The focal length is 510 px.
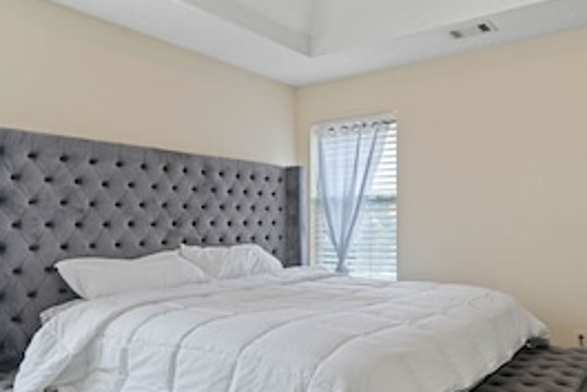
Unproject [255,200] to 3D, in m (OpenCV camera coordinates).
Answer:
(-0.32, 0.06, 4.44)

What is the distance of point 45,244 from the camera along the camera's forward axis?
303 cm

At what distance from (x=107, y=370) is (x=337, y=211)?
111 inches

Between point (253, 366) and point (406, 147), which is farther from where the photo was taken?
point (406, 147)

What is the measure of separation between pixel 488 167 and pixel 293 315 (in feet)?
7.83

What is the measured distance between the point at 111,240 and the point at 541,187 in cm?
301

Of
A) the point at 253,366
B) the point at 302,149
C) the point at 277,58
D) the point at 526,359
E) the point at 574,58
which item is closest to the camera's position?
the point at 253,366

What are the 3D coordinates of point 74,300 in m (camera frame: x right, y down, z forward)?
(-1.30, 0.63, 3.06)

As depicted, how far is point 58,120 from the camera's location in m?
3.30

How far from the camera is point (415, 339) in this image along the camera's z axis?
6.24 ft

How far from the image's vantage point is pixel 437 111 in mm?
4151

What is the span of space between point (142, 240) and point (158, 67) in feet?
4.26

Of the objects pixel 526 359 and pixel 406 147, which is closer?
pixel 526 359

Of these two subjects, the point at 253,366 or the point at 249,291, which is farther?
the point at 249,291

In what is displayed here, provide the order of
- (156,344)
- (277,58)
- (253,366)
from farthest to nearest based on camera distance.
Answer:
(277,58) > (156,344) > (253,366)

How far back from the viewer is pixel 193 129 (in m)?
4.13

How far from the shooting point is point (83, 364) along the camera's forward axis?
235 cm

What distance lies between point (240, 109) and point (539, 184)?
2.48 metres

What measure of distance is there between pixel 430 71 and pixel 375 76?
518 millimetres

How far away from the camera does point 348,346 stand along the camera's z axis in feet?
5.64

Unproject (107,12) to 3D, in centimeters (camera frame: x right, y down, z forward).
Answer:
(-120, -117, 342)

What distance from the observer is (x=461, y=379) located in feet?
6.48

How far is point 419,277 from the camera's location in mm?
4175
